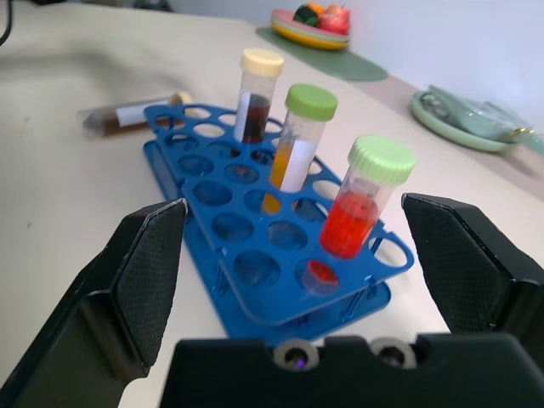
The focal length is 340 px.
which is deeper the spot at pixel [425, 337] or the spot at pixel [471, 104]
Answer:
the spot at pixel [471, 104]
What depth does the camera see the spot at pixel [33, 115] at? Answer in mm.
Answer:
about 336 mm
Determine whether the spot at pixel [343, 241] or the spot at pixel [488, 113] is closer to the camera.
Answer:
the spot at pixel [343, 241]
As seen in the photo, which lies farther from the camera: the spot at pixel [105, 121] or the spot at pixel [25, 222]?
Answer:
the spot at pixel [105, 121]
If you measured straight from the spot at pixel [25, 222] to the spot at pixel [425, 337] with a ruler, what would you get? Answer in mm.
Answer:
about 271 mm
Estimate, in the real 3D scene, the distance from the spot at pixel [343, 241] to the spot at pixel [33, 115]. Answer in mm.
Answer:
about 334 mm
